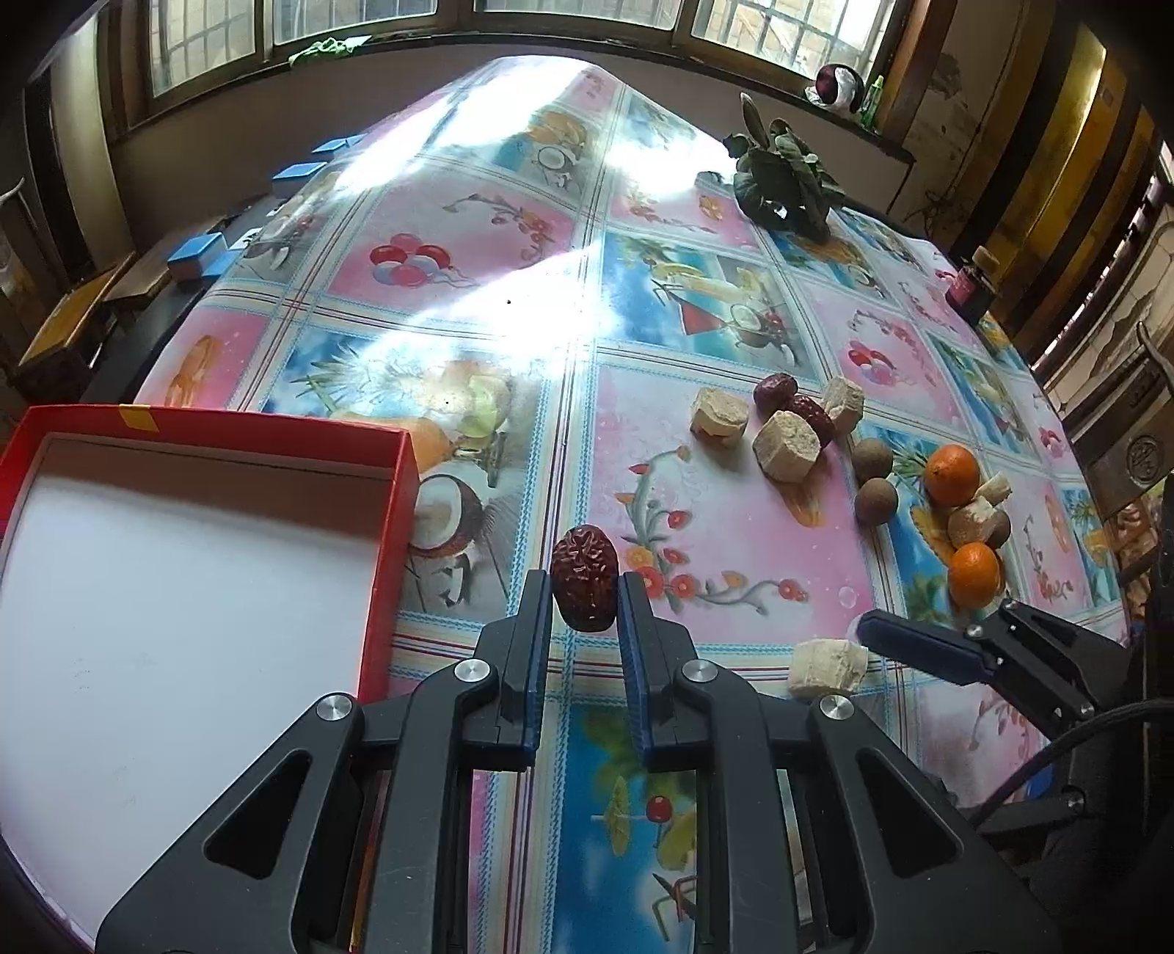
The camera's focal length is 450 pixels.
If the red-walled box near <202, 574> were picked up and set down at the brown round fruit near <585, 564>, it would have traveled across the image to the right.
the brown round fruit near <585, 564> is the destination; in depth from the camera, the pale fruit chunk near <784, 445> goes closer
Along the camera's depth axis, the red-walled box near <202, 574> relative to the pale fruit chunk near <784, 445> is closer.
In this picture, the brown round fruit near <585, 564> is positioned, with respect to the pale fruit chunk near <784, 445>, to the left.
